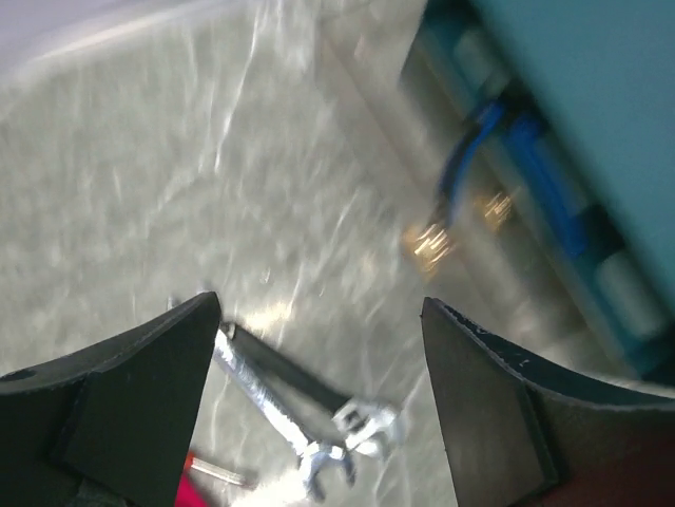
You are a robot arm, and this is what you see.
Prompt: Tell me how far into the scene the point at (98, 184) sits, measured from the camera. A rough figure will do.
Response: About 39 cm

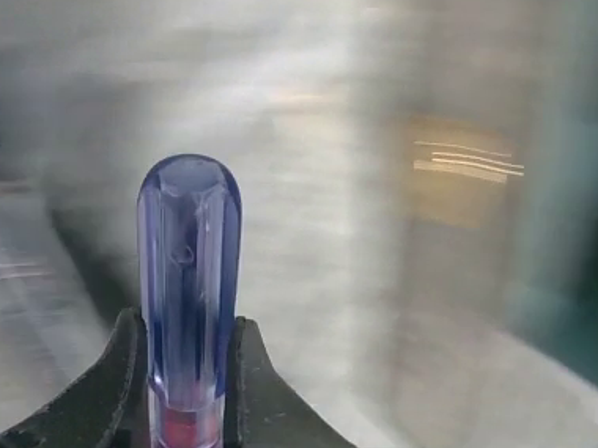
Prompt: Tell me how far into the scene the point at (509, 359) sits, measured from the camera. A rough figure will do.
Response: About 43 cm

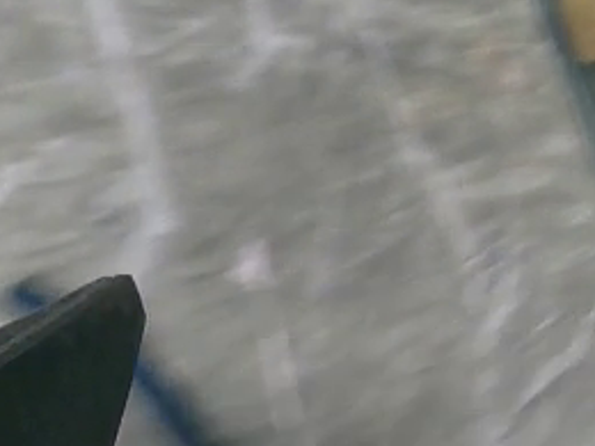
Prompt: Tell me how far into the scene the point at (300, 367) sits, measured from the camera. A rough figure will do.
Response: About 35 cm

